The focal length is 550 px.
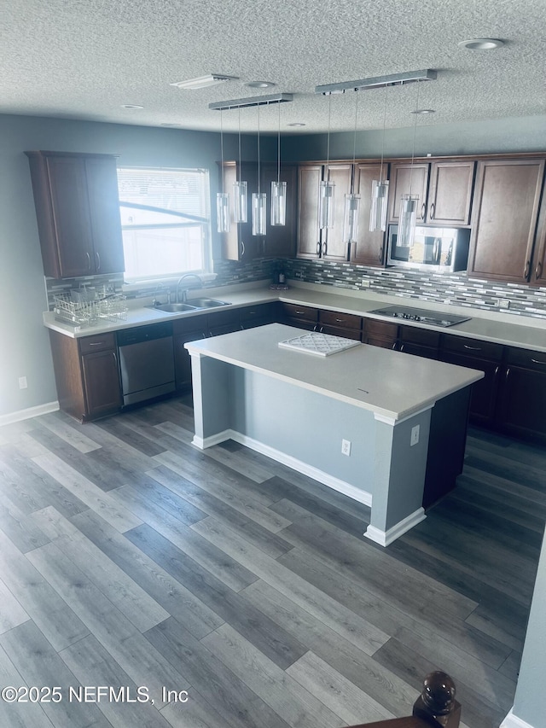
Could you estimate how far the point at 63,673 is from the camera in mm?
2404

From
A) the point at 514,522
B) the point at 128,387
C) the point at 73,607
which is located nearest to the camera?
the point at 73,607

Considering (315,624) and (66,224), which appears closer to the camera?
(315,624)

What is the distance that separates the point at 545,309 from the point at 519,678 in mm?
3438

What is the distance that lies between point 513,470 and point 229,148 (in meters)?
4.38

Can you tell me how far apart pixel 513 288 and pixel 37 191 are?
4.25 meters

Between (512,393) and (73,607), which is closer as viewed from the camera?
(73,607)

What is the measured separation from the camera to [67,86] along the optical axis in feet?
10.2

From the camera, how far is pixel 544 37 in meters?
1.95

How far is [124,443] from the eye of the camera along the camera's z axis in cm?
458

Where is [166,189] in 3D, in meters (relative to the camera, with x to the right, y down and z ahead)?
(-1.11, -1.81, 5.69)

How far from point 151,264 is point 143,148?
1.13 m

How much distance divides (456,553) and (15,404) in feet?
13.0

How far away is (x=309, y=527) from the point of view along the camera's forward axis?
3.42m

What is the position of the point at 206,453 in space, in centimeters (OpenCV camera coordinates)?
(-53, 72, 439)

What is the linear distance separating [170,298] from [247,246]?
1.09m

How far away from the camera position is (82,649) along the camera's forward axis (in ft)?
8.30

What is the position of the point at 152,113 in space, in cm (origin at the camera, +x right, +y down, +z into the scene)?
(-95, -197, 430)

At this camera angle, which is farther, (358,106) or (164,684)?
(358,106)

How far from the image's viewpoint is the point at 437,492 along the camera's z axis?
3.70m

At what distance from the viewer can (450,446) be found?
3.69 m

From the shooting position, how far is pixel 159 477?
4027mm

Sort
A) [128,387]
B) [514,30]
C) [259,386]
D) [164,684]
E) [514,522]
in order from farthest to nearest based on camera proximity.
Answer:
[128,387] → [259,386] → [514,522] → [164,684] → [514,30]
